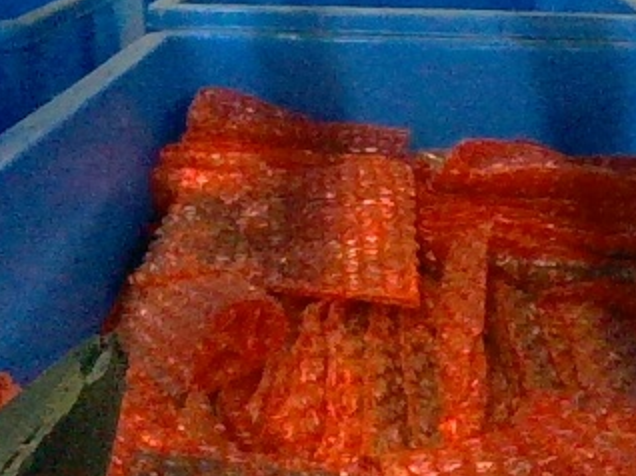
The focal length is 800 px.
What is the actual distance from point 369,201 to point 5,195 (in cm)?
18.3

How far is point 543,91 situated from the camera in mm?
514

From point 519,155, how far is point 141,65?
0.22 m

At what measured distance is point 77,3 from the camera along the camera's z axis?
63.3 cm

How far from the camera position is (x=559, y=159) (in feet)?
1.43

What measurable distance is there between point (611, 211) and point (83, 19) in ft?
1.47

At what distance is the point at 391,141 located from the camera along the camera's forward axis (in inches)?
19.18

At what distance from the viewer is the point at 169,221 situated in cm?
43.7

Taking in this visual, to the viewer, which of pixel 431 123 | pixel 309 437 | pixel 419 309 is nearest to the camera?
pixel 309 437

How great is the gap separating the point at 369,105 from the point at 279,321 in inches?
9.13

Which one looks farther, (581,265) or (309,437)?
(581,265)

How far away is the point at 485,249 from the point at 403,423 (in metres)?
0.11

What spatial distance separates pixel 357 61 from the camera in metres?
0.51

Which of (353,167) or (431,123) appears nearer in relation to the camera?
(353,167)

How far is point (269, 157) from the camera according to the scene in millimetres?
475

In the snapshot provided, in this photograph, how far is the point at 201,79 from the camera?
52.4 centimetres

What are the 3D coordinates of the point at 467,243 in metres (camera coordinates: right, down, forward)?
(0.075, 0.002, 0.399)

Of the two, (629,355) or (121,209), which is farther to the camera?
(121,209)

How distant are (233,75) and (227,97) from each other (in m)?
0.04

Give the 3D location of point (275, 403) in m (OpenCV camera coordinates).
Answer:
(-0.015, 0.060, 0.299)

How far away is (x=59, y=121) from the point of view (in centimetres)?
35.9

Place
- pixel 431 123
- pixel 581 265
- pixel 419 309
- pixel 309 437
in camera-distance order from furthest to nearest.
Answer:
pixel 431 123 > pixel 581 265 > pixel 419 309 > pixel 309 437

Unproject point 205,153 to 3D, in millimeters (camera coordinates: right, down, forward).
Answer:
(-65, -50, 471)
